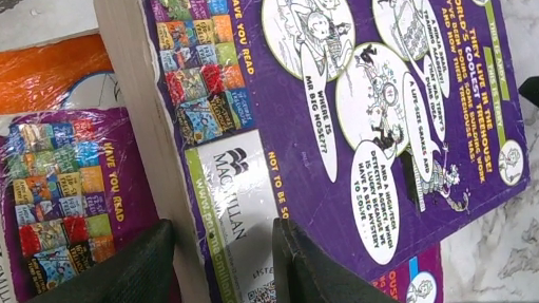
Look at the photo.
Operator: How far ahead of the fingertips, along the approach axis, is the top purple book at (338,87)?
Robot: 0.049m more.
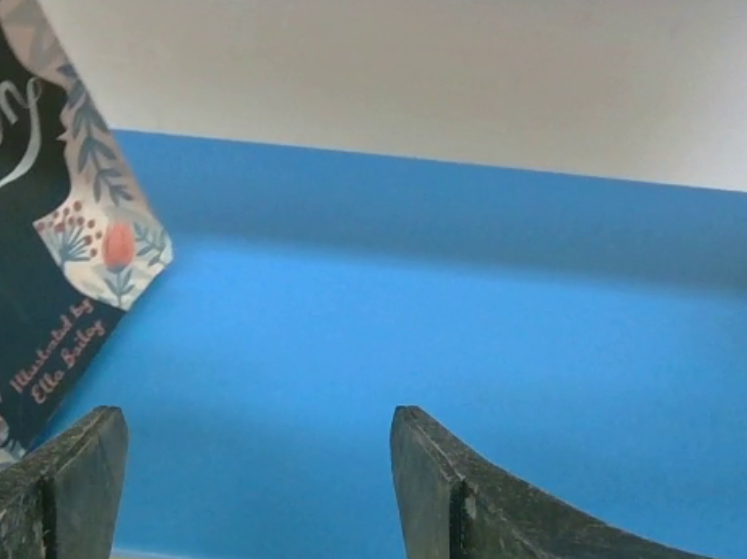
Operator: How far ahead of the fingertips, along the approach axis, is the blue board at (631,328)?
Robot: 0.100m more.
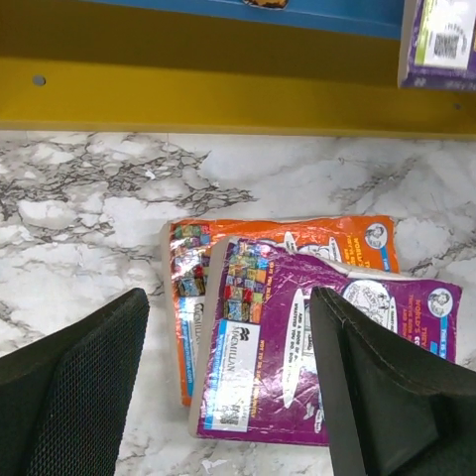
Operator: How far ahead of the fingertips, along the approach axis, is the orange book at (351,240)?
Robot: 0.152m more.
